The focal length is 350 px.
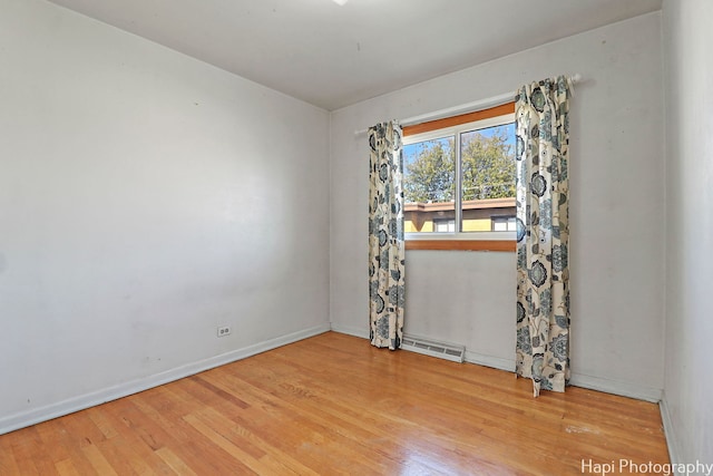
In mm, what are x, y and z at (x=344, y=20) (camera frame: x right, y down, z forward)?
(-77, -1424, 2262)

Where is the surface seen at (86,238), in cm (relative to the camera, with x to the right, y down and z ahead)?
(-174, 0, 222)

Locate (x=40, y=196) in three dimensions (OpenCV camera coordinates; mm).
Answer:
(-1882, -246, 2057)

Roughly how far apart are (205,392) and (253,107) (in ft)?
7.99

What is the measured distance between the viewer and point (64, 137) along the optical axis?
2137 millimetres

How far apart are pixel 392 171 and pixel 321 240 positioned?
116 cm

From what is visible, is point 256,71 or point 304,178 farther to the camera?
point 304,178

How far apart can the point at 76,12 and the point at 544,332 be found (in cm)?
372

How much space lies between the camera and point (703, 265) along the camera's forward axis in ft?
3.95

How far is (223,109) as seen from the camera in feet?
9.78

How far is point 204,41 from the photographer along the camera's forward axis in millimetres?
2516

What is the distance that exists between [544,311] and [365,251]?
1.80 metres

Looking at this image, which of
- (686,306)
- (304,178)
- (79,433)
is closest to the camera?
(686,306)

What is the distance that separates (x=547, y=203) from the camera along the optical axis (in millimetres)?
2410

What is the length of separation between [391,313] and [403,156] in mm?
1528

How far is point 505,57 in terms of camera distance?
2748mm

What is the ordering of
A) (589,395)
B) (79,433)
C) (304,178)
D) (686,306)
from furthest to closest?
(304,178) > (589,395) > (79,433) > (686,306)

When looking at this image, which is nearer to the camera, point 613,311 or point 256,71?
point 613,311

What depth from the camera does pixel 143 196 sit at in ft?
8.13

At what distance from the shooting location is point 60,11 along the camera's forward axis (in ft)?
6.98

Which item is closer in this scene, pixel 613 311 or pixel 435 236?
pixel 613 311

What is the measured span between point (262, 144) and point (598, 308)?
3.06 meters

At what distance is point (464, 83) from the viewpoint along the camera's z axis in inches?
117
